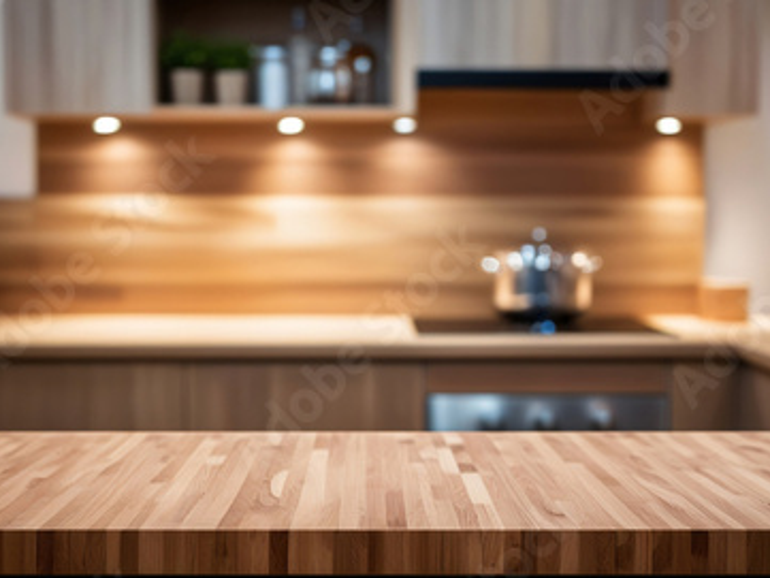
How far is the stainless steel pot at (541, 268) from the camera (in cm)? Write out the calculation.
Edge pixels: (480, 264), (601, 264)
True span ≈ 33.7 cm
Apparent span = 601 - 480 = 121 px
Focal length ≈ 1010 px
Depth = focal length × true span / apparent span = 1010 × 33.7 / 121 = 281.3 cm
